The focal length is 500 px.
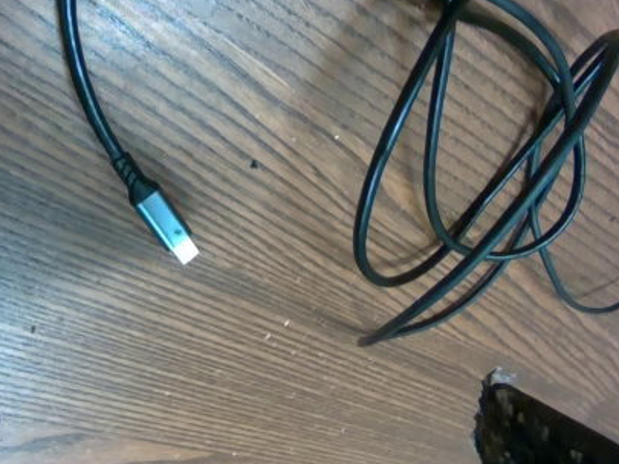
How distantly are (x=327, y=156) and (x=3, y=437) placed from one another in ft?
0.55

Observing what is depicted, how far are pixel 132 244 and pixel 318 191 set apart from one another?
0.08 m

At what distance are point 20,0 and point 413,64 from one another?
0.14 metres

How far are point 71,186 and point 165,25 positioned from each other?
6.0cm

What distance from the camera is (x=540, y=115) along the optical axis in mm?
257

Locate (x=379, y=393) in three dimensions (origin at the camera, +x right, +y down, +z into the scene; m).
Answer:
(0.039, 0.092, 0.292)

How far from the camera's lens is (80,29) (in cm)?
13.6

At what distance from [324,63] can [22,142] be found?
0.353 feet

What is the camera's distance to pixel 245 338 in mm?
221

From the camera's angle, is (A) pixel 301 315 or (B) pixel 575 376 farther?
(B) pixel 575 376

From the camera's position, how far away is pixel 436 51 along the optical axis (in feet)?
0.62

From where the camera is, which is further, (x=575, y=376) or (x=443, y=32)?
(x=575, y=376)

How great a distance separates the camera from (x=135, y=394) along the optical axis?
0.20 meters

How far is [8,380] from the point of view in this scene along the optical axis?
0.17 metres

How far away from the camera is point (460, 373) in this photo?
0.33m

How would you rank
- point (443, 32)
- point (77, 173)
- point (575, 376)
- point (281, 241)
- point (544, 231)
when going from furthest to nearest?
point (575, 376)
point (544, 231)
point (281, 241)
point (443, 32)
point (77, 173)

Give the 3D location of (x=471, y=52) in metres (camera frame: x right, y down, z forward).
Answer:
(0.067, -0.075, 0.218)

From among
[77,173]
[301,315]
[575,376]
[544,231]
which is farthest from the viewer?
[575,376]

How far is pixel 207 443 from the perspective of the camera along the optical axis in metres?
0.24

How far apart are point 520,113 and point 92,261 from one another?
0.20m

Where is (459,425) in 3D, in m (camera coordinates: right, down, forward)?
(0.101, 0.132, 0.355)

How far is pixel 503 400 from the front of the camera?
0.09m

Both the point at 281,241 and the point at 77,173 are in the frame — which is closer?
the point at 77,173
